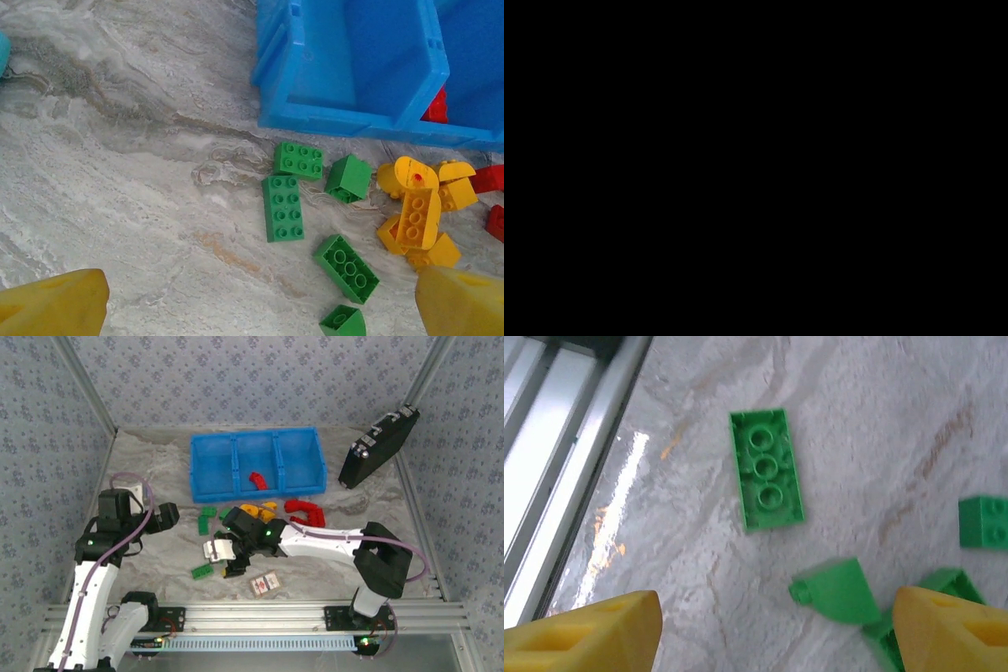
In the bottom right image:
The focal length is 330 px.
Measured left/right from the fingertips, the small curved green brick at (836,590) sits 1 inch right.
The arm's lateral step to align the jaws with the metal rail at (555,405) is 5 inches left.
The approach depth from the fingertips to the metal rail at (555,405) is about 5 inches.
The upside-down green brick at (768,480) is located 4 inches from the end effector's fingertips.
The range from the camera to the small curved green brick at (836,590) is 6 inches.
